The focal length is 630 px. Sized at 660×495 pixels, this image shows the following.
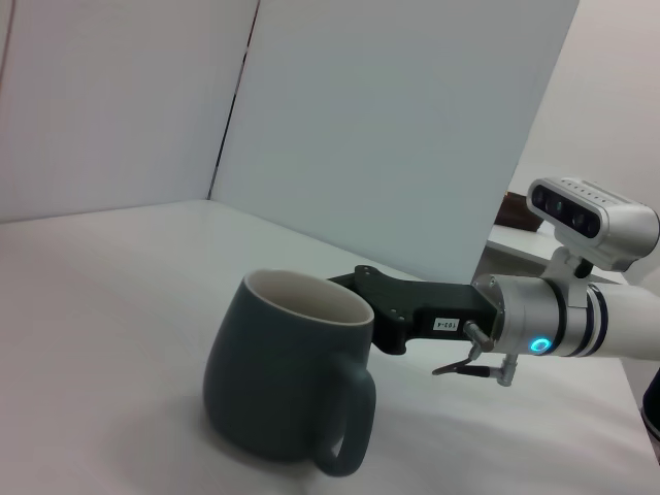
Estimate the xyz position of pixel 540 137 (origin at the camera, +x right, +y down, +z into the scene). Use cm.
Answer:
(75.3, -39.0, 218.9)

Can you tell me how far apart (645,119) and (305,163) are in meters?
1.640

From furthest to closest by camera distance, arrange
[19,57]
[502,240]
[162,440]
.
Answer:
[502,240] > [19,57] > [162,440]

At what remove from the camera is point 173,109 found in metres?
0.751

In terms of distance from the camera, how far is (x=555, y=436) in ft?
1.617

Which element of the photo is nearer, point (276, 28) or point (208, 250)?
point (208, 250)

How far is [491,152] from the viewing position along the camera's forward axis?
782 mm

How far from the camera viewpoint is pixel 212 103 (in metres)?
0.827

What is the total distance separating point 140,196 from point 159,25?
0.661ft

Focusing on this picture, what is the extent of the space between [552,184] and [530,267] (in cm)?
134.5

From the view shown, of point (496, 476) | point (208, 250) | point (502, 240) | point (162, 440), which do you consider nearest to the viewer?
point (162, 440)

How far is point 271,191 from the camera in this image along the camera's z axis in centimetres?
89.0

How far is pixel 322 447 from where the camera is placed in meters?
0.343

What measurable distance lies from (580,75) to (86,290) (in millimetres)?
2015

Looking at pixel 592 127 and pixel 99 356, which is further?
pixel 592 127

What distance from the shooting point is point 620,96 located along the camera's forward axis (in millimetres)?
2082

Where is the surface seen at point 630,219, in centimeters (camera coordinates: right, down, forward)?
(18.5, -1.9, 38.1)

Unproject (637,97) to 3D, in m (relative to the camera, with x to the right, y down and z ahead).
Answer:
(1.024, -0.498, 2.065)

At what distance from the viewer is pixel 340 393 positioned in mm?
335

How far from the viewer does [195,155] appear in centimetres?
83.6

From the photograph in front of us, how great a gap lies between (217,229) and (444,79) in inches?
13.37

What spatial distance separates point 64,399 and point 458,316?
24.3 centimetres

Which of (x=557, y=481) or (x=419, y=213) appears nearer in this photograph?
(x=557, y=481)
